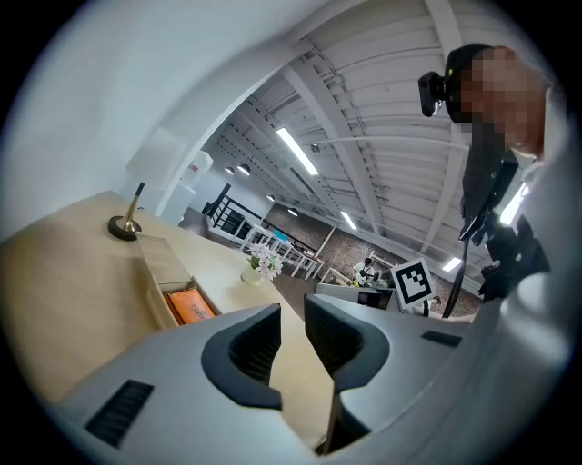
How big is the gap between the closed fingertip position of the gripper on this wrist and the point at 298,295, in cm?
313.0

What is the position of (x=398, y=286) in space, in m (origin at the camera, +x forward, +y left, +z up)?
(0.163, -0.155, -0.082)

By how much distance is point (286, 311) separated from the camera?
0.593 metres

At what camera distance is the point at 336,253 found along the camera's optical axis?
4894mm

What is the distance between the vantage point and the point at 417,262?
17.1cm

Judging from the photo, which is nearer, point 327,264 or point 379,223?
point 379,223

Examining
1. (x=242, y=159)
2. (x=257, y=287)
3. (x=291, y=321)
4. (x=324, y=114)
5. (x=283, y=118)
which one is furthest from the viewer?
(x=242, y=159)

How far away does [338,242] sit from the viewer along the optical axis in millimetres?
4980

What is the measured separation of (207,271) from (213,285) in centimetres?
9.1

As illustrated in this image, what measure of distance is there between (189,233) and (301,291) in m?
3.001

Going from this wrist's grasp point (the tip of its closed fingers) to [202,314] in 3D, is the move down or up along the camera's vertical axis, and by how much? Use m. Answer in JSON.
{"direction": "down", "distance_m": 0.120}

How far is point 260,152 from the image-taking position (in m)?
4.520

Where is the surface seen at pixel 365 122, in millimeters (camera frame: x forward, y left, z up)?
(1597, -1091, 1645)

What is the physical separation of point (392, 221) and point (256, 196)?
4.824 metres

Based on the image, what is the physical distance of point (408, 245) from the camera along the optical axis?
390.6cm

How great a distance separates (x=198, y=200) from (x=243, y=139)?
8.979 feet

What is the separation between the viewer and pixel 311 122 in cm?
215.6

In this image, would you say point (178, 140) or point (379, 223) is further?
point (379, 223)

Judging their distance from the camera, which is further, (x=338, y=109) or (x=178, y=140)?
(x=338, y=109)

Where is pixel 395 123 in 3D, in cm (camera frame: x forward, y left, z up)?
(130.1, -138.7, 146.7)

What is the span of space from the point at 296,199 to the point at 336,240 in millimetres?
2153

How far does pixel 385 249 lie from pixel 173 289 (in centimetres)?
551.8

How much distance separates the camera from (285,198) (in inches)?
205.23

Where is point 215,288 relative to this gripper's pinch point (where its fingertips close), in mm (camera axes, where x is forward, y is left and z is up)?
(333, 289, -158)

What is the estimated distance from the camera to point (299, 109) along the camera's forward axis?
1990 millimetres

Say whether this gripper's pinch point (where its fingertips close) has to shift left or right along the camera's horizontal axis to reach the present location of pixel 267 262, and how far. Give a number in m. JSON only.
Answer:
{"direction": "left", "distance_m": 0.125}

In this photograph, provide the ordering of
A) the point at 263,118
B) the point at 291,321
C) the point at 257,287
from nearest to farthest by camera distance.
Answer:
the point at 291,321 → the point at 257,287 → the point at 263,118
